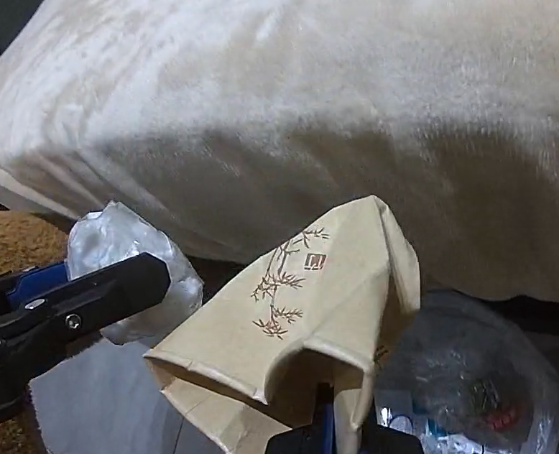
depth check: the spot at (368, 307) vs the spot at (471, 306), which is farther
spot at (471, 306)
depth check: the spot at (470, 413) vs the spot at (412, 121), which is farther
spot at (470, 413)
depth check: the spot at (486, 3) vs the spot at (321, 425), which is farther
spot at (486, 3)
